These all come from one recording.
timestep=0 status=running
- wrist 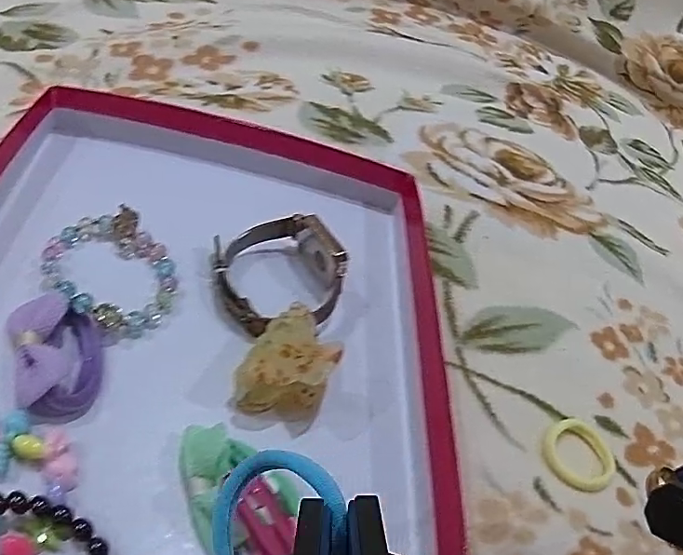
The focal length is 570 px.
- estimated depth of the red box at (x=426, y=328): 9.7 in
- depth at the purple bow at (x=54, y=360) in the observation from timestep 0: 7.2 in
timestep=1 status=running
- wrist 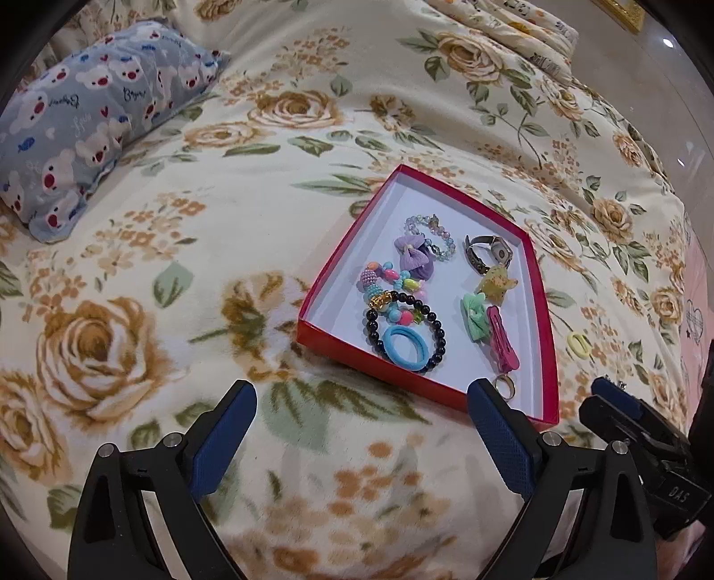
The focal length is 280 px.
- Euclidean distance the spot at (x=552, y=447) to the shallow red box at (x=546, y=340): 8.0 in
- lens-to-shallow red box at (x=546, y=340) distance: 8.8 in
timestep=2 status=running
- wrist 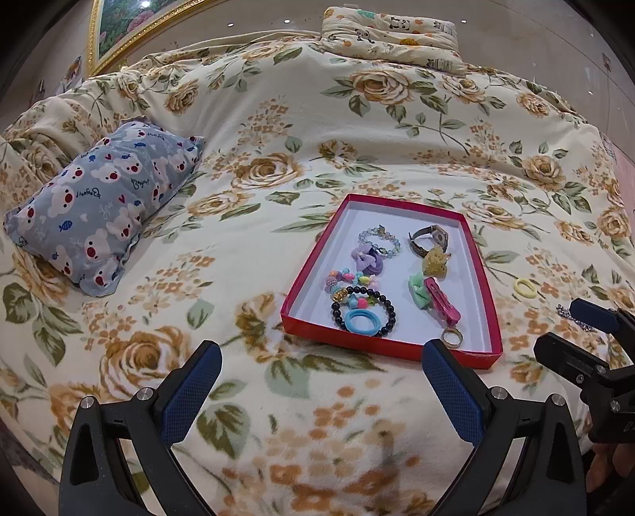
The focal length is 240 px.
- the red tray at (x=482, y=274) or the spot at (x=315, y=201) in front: the red tray at (x=482, y=274)
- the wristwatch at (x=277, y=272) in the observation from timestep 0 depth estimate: 10.6 in
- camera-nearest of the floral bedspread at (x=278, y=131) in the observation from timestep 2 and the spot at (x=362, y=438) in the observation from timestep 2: the spot at (x=362, y=438) in the observation from timestep 2
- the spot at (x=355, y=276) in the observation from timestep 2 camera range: 11.2 in
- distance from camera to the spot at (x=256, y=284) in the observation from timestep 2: 12.0 in
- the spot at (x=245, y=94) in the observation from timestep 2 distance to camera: 20.8 in
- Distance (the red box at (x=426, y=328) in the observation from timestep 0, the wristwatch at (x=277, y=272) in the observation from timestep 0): 2.9 in
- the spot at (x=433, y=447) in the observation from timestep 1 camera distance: 5.9 in
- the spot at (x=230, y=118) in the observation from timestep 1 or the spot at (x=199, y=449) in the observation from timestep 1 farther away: the spot at (x=230, y=118) in the observation from timestep 1
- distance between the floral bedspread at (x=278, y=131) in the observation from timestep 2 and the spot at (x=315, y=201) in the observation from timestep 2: 10.1 in
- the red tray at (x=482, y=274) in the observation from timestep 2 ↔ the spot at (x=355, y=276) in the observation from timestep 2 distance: 6.3 in
